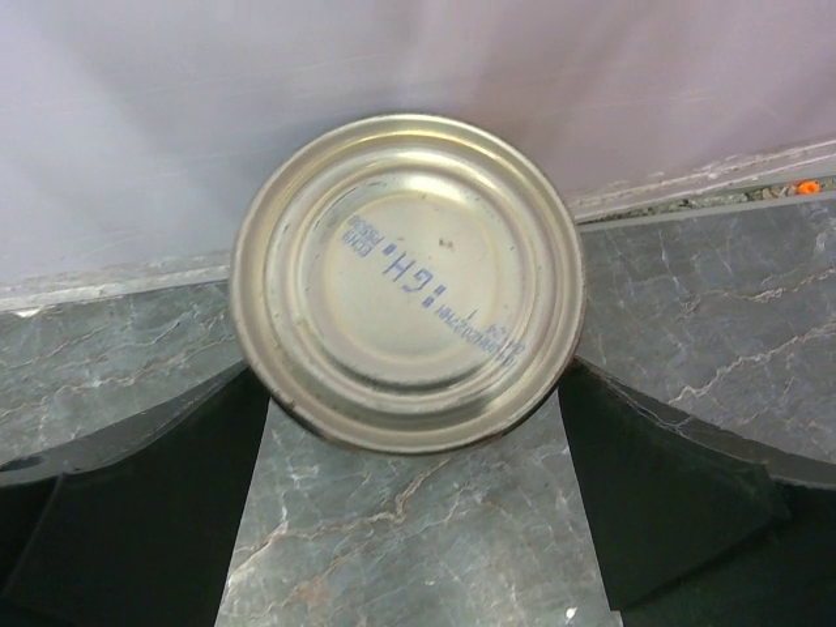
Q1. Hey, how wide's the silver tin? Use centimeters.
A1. 8.2

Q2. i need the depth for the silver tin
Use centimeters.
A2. 12.0

